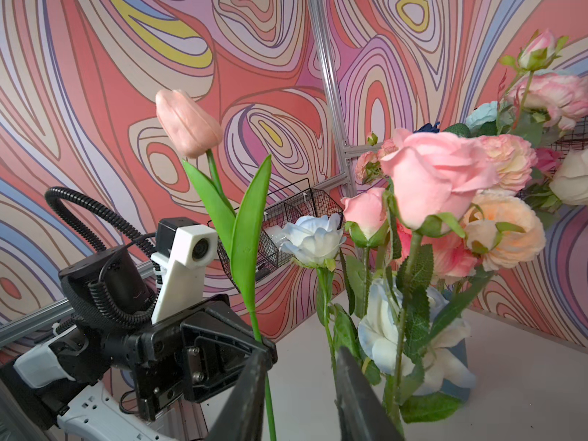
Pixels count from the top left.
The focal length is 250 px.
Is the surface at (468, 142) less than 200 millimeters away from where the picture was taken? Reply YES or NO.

YES.

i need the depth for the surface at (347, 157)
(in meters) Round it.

Around 0.90 meters.

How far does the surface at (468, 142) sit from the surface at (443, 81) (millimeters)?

Around 599 millimeters.

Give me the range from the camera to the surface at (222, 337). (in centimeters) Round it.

Around 20 centimeters.

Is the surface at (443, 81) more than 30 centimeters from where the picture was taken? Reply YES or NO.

YES.

